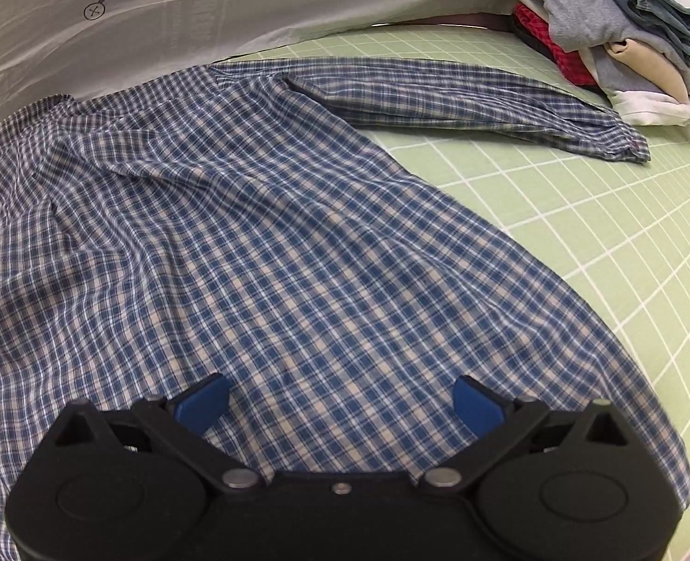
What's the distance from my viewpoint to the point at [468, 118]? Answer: roughly 9.6 inches
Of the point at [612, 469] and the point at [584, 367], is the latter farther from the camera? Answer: yes
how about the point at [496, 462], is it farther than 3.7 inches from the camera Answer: no
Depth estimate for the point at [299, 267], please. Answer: roughly 6.9 inches
